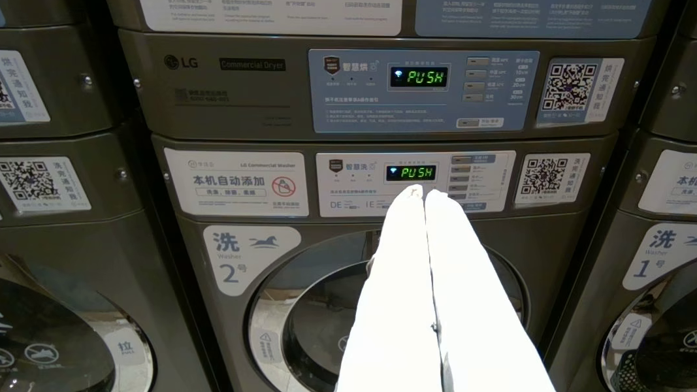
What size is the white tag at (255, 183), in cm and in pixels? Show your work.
Physical size: about 18.7 cm
Edges: (173, 181), (306, 185)
Size in pixels = sqrt((306 - 173)^2 + (185 - 181)^2) = 133 px
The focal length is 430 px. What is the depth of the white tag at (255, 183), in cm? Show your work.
Distance = focal length * physical size / size in pixels = 430 * 18.7 / 133 = 60.5 cm
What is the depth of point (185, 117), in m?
0.540
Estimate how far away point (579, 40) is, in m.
0.520
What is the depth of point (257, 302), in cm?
74.8
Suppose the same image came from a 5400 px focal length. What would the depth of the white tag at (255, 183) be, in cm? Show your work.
Distance = focal length * physical size / size in pixels = 5400 * 18.7 / 133 = 759.2 cm
